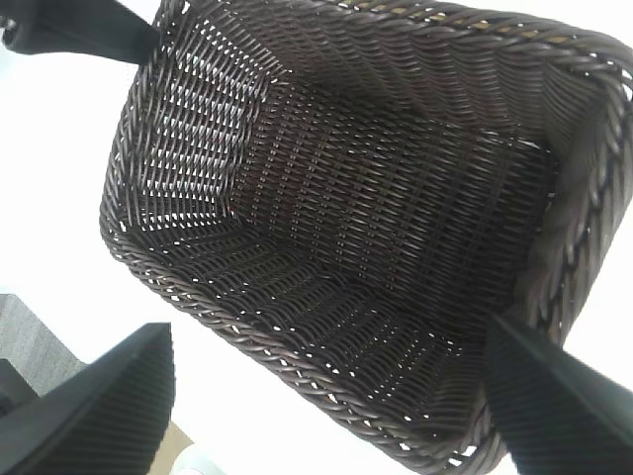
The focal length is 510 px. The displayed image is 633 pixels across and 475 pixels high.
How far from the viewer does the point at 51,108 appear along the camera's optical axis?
1.704ft

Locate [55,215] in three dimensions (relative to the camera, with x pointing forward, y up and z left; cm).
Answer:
(48.7, 1.1, 25.1)

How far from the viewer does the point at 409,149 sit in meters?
0.317

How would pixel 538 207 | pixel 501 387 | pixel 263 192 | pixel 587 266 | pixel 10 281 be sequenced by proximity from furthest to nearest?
pixel 10 281 → pixel 263 192 → pixel 538 207 → pixel 587 266 → pixel 501 387

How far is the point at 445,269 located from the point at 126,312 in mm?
274

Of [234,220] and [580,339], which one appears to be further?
[234,220]

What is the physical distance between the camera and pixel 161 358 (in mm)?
112

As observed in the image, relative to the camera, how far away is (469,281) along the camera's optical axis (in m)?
0.290

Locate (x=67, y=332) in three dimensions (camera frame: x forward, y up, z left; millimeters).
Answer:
(452, -94, 222)

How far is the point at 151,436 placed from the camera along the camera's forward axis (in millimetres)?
107

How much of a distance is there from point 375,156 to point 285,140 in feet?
0.231

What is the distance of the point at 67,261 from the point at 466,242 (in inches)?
14.23

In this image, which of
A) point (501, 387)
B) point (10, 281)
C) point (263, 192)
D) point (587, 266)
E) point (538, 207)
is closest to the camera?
point (501, 387)

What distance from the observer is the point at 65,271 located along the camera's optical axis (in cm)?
46.7

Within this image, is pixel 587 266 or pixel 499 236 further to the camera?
pixel 499 236

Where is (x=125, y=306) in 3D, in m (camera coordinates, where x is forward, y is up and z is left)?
(0.430, -0.067, 0.164)

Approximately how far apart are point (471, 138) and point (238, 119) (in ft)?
0.516

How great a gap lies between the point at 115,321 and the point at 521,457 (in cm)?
39.3

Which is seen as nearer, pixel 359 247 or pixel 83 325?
pixel 359 247

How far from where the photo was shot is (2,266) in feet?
1.656

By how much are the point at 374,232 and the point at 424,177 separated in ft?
0.151

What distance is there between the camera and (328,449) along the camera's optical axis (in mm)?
336

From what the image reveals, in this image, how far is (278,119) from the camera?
364 mm
